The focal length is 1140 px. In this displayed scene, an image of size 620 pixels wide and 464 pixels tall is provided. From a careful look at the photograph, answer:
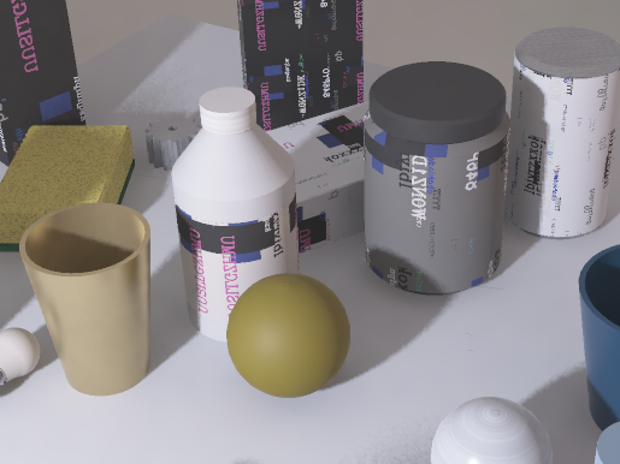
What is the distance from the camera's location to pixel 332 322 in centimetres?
59.1

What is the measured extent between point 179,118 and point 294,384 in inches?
12.21

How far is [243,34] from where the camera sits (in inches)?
32.22

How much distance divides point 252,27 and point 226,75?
0.449 feet

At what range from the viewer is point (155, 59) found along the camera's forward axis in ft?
3.212

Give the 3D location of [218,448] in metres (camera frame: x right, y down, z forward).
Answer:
(-0.047, 0.112, 0.592)

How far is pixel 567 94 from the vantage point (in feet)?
2.209

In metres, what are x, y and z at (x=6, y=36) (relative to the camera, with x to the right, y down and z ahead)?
(-0.210, -0.135, 0.788)

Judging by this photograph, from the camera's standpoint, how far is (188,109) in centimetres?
90.1

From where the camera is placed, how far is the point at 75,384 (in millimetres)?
629

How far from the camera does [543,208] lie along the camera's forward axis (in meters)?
0.721

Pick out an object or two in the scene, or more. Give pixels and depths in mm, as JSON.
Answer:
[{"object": "cup", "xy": [96, 302], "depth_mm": 583}, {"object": "bulb", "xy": [3, 363], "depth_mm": 622}, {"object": "ball", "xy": [288, 335], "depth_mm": 581}]

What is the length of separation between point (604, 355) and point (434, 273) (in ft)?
0.474

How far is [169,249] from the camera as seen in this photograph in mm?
743

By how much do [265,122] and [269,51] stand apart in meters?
0.058
